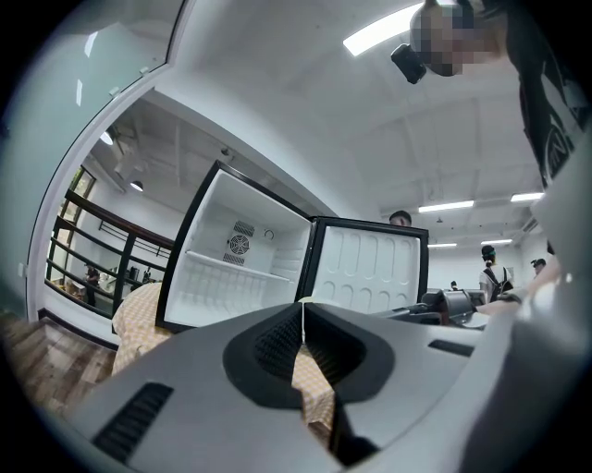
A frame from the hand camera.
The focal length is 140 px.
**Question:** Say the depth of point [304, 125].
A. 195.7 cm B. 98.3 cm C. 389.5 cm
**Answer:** A

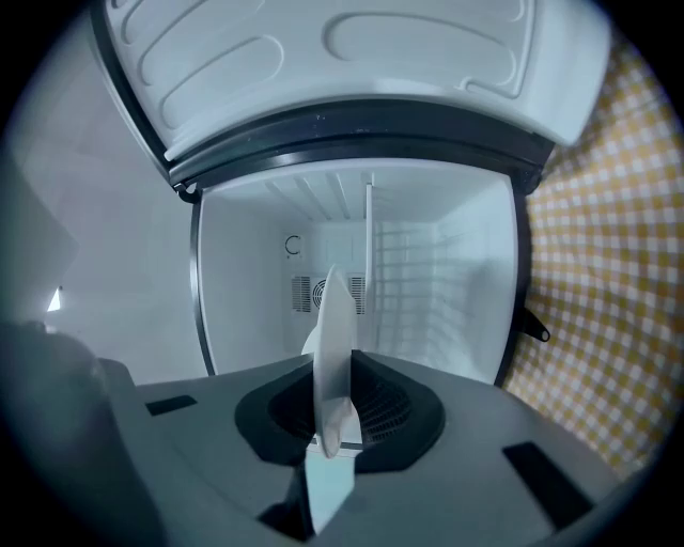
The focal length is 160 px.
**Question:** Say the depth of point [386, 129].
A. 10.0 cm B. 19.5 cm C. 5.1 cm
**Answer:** A

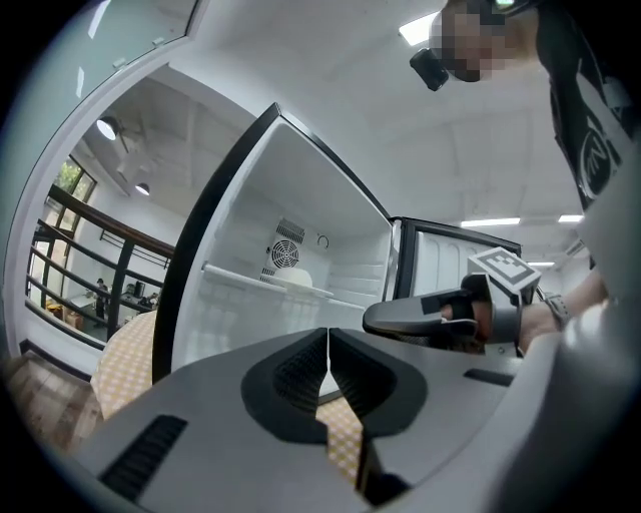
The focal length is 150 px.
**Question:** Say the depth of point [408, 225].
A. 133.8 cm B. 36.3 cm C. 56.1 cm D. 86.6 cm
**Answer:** B

